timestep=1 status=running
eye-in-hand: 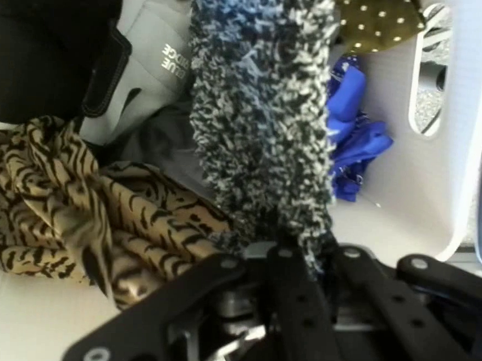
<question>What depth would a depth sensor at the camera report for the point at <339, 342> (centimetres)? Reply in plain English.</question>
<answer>Roughly 8.7cm.</answer>
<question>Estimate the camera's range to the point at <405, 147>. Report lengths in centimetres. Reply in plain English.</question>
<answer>About 36.2cm from the camera.</answer>
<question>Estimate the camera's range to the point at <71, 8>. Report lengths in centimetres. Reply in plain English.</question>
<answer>Looks like 27.5cm.</answer>
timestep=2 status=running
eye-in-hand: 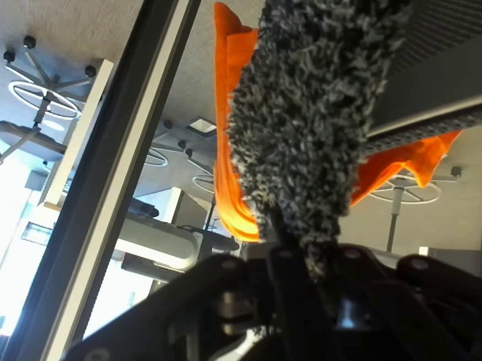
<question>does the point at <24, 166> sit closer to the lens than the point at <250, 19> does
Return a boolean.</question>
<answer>false</answer>
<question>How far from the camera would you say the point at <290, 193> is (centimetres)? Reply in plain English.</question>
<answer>I'd estimate 14.1cm.</answer>
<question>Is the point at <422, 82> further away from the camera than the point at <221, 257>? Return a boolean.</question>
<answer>true</answer>
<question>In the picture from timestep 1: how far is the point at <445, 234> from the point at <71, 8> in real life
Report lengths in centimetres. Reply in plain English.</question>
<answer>33.6cm or so.</answer>
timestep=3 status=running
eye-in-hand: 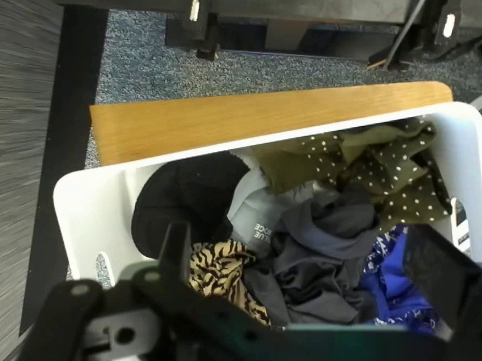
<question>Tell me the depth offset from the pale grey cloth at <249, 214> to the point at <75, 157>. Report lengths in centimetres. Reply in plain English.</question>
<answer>The point at <75, 157> is 65.2cm farther back.</answer>
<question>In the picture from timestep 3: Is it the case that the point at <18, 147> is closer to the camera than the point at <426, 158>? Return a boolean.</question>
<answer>false</answer>
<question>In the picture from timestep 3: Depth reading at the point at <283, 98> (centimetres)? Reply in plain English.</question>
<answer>It's about 51.1cm away.</answer>
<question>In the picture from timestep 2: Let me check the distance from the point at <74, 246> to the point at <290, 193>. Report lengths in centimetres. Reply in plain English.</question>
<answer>Somewhere around 61.3cm.</answer>
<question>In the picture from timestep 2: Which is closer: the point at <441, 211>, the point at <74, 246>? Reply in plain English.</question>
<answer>I'd say the point at <74, 246>.</answer>
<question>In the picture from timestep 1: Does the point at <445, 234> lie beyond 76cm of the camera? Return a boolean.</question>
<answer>false</answer>
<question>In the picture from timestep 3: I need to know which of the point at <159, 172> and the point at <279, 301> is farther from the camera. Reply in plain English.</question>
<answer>I think the point at <159, 172>.</answer>
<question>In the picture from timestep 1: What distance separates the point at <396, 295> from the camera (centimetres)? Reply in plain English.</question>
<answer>The depth is 10.1cm.</answer>
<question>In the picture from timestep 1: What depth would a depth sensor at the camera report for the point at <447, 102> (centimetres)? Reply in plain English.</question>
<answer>About 31.2cm from the camera.</answer>
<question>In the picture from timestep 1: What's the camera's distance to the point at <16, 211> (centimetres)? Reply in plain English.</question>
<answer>About 29.6cm.</answer>
